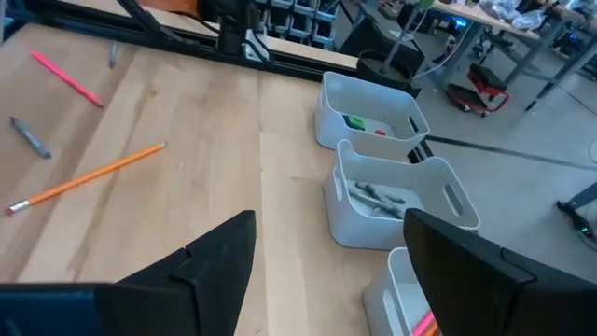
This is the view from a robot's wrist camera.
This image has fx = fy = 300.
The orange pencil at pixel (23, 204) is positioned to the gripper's left.
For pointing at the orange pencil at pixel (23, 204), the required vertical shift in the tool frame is down.
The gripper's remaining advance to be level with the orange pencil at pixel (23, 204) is 7.5 inches.
